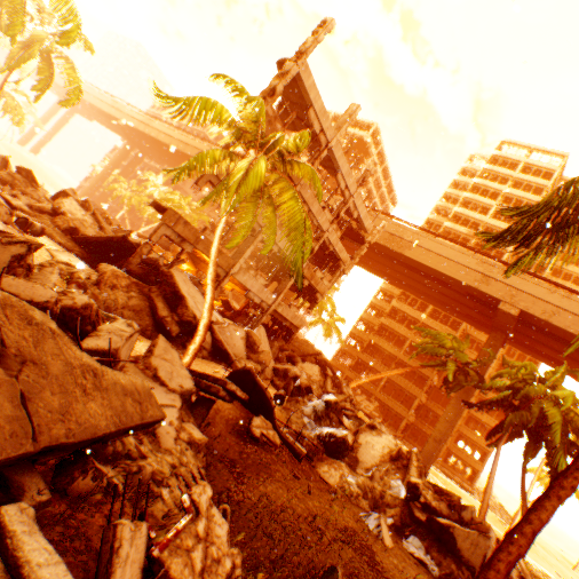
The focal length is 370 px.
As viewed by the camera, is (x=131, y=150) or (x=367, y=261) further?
(x=131, y=150)

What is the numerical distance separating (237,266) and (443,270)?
2280cm

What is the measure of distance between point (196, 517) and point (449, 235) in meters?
59.3

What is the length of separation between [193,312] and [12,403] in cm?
1083

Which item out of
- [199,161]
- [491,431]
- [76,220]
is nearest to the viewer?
[199,161]

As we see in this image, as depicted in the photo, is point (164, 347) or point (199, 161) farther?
point (199, 161)

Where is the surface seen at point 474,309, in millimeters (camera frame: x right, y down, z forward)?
(19632, 2013, 37454)

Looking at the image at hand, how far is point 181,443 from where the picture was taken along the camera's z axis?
7699 millimetres

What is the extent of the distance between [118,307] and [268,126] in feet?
33.1

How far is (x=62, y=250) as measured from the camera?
15.8 metres

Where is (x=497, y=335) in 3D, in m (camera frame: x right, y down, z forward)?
(19.65, 4.28, 33.34)

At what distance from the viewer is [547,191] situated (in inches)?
1996

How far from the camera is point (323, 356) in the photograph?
32.5 metres

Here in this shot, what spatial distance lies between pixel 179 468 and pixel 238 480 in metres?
2.34

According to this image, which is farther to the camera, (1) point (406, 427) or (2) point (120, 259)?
(1) point (406, 427)

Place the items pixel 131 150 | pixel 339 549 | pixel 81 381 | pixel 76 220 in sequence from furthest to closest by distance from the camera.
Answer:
1. pixel 131 150
2. pixel 76 220
3. pixel 339 549
4. pixel 81 381

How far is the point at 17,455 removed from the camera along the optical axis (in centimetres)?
337

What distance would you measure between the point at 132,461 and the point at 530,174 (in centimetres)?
6338

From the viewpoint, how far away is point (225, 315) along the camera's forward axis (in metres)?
26.7

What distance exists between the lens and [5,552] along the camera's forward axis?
10.2 ft

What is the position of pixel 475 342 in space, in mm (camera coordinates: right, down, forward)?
(26772, 7478, 51000)

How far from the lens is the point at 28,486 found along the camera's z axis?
12.8 ft

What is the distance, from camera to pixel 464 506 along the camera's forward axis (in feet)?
40.9
